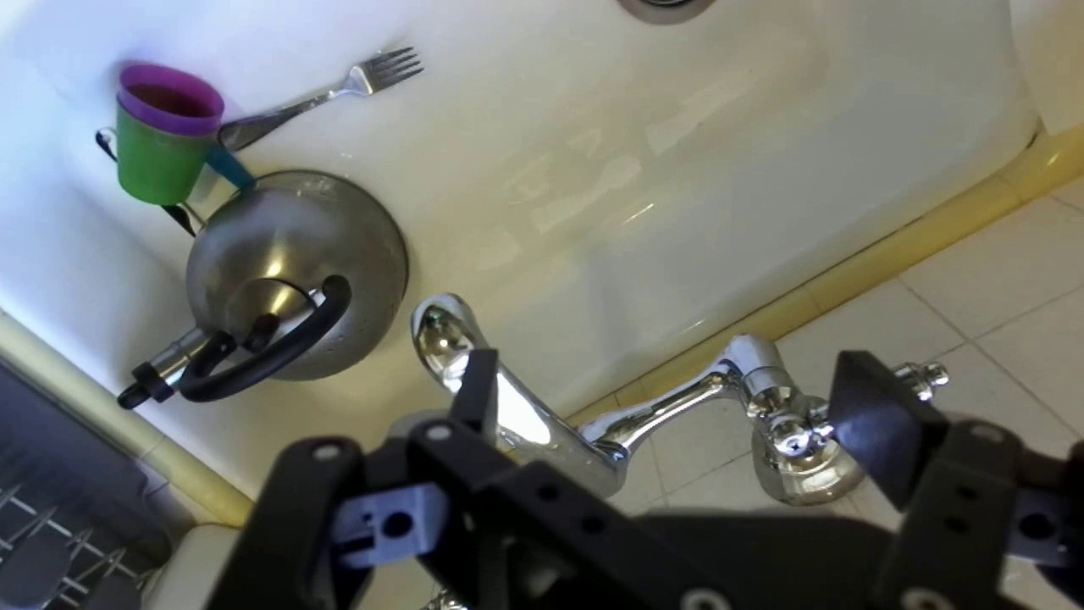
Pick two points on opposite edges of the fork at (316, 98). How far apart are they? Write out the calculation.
Real size ~ 20.2 cm
Edges: (218, 140), (416, 57)
Apparent size = sqrt((416 - 218)**2 + (140 - 57)**2) = 215 px
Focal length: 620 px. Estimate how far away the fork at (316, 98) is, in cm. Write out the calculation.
Depth = focal length * real size / apparent size = 620 * 20.2 / 215 = 58.3 cm
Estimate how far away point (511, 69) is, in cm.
56.0
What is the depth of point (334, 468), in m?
0.103
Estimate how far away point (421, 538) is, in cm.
11.5
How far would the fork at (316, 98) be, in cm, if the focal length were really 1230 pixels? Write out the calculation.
Depth = focal length * real size / apparent size = 1230 * 20.2 / 215 = 115.6 cm
